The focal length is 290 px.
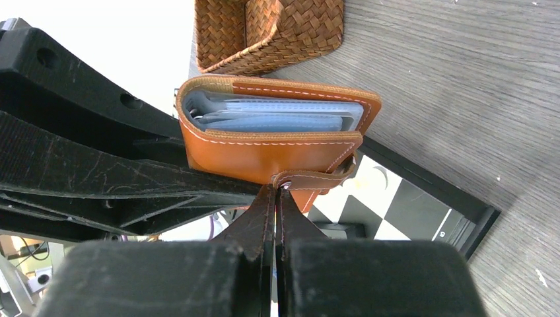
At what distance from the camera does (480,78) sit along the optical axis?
184 mm

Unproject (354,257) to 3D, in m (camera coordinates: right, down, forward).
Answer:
(0.009, 0.012, 0.034)

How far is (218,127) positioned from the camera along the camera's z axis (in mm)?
106

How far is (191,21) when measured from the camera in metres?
0.604

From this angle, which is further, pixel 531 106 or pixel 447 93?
pixel 447 93

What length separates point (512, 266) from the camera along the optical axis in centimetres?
17.9

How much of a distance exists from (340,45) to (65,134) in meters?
0.237

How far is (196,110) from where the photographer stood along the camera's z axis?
0.352 feet

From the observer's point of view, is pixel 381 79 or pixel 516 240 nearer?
pixel 516 240

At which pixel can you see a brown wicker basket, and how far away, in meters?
(264, 26), 0.376 meters

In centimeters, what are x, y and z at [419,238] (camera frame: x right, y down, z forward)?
(9.2, 5.2, 18.9)

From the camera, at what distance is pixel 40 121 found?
114 millimetres

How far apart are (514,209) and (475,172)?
30mm

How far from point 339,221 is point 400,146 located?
0.268 ft

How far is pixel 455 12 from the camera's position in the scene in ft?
0.630

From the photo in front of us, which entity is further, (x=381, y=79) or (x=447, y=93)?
(x=381, y=79)

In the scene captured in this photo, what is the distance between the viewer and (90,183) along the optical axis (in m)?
0.108

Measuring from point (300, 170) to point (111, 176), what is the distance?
0.256ft
